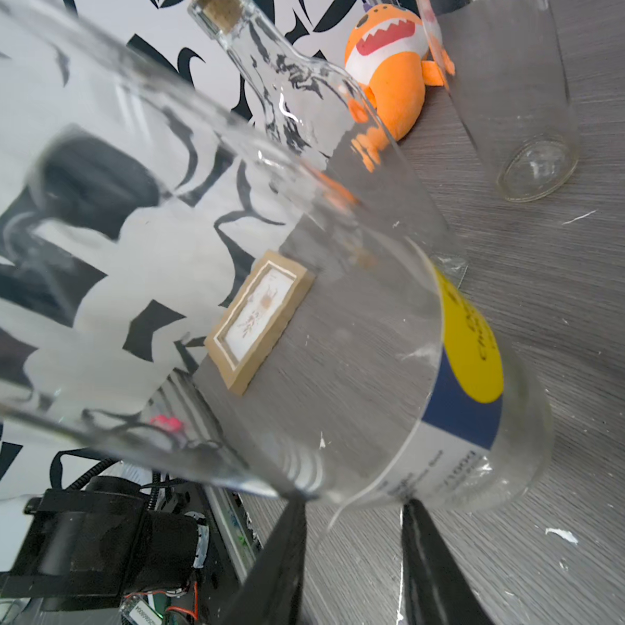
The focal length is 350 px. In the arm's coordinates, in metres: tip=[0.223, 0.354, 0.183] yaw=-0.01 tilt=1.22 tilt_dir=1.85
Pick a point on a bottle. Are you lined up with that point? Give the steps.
Bottle: pixel (321, 118)
Spot straight below the gripper: (541, 564)
Error right in the picture ~ -0.011 m
Error up in the picture ~ 0.189 m
Picture right, in the arm's axes = (cos(yaw), sin(yaw)) = (cos(-0.01), sin(-0.01)) = (1.000, -0.010)
Picture up, in the arm's axes = (-sin(yaw), cos(yaw)) = (0.010, 1.000)
Move = error right * picture right + error up * picture up = -0.011 * (1.000, -0.010) + 0.189 * (0.010, 1.000) = (-0.009, 0.189) m
New position = tip + move = (0.223, 0.354) + (-0.009, 0.189) = (0.214, 0.543) m
Distance to move = sqrt((-0.009)**2 + 0.189**2) = 0.189 m
Lined up (within 0.02 m)? 0.189 >= 0.02, so no
